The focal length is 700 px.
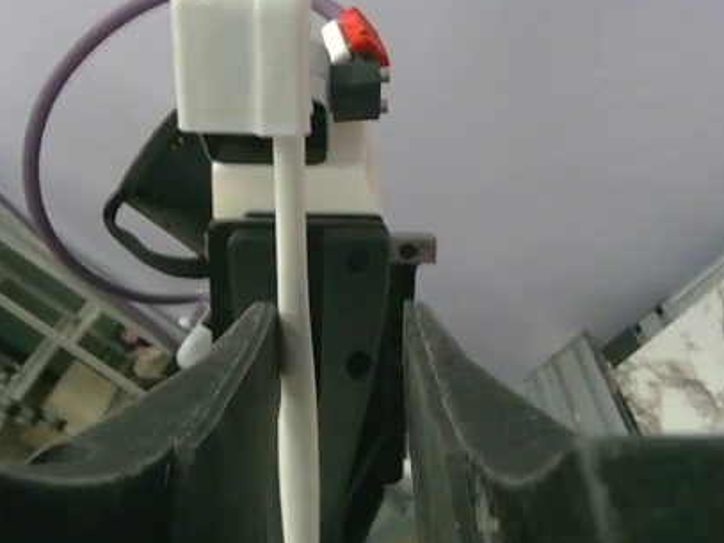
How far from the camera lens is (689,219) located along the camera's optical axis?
0.714 m

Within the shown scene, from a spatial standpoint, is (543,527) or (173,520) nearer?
(543,527)

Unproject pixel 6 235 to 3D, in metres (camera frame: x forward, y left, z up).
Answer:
(0.719, 0.367, 0.037)

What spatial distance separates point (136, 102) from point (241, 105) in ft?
1.981

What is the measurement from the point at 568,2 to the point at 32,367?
7.950 ft

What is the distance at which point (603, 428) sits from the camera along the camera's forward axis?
67.4 cm

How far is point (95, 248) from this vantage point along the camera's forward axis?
75.1 centimetres

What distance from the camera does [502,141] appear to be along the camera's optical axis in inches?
26.93

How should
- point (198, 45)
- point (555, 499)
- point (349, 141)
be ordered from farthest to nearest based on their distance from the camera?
point (349, 141) > point (198, 45) > point (555, 499)

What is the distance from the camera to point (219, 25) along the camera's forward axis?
0.357ft

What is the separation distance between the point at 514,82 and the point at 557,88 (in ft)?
0.136

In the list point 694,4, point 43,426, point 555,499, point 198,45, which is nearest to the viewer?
point 555,499

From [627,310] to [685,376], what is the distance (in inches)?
5.83

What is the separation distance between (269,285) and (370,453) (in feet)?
0.230

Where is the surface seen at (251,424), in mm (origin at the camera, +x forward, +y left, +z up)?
(99, 15, -21)

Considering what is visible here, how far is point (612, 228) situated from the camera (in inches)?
28.51

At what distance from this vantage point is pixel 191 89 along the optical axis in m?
0.113

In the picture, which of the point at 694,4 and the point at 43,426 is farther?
the point at 43,426

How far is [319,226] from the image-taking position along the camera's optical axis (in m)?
0.230

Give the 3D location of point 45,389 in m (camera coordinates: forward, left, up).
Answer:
(2.567, 1.150, -0.423)

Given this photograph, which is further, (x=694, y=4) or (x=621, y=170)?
(x=621, y=170)

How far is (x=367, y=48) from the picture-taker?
0.227 m

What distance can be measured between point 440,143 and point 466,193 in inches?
2.40
